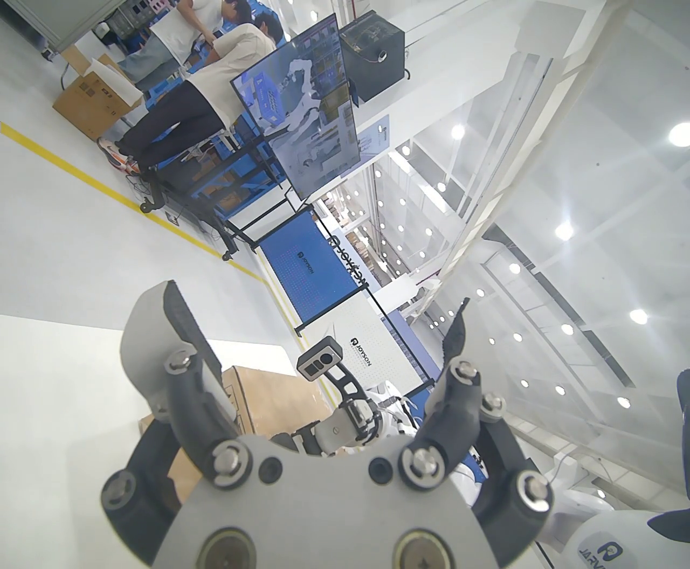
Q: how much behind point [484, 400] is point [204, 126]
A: Around 177 centimeters deeper.
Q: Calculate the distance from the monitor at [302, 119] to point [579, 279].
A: 474 centimeters
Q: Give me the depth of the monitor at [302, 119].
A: The camera is 205 centimeters from the monitor at [302, 119].
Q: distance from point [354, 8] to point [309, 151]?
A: I'd say 239 centimeters.
